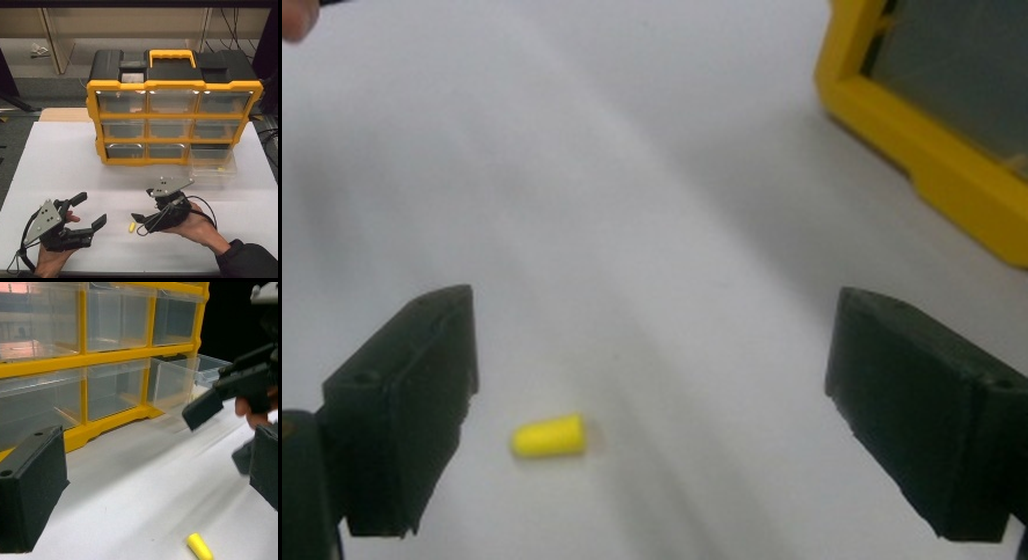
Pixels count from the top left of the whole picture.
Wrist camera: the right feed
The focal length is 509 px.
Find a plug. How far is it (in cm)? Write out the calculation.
Pixel: (548, 440)
Edge pixels: (510, 440), (587, 433)
Size in pixels = √((587 - 510)² + (440 - 433)²) = 77 px
Real size ≈ 2.5 cm
Distance from the camera = focal length × real size / size in pixels = 509 × 2.5 / 77 = 16.5 cm
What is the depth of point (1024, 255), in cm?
19.9
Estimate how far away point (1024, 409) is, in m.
0.065
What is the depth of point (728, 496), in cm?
16.2
